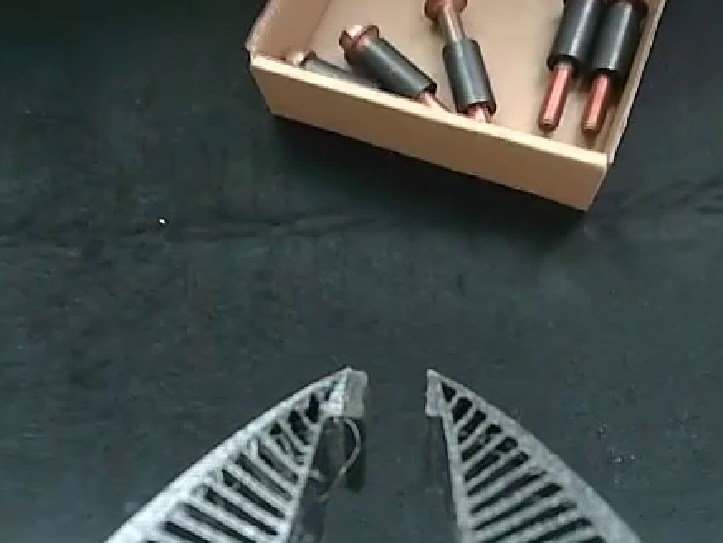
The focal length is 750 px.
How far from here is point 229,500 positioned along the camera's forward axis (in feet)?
0.328

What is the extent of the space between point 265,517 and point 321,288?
226 millimetres

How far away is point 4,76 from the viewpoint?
36.9 cm

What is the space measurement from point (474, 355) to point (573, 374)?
1.60 inches

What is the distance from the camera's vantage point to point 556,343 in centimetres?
30.6

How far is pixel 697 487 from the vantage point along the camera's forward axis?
0.926 feet

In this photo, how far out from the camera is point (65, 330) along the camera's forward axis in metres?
0.323

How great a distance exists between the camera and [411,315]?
1.033 ft

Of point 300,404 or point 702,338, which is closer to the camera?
point 300,404

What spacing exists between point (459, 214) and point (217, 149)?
4.50 inches

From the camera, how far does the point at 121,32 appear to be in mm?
373

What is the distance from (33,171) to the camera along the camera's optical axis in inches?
13.78

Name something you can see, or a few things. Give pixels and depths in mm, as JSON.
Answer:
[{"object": "dark sleeve", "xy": [469, 62], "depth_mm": 327}]

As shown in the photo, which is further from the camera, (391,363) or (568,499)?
(391,363)

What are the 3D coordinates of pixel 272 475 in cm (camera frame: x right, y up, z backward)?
(-1.2, -2.9, -10.6)

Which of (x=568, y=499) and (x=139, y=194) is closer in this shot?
(x=568, y=499)

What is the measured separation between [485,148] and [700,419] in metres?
0.136

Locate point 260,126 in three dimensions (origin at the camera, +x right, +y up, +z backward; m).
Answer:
(-0.046, 0.067, -0.350)
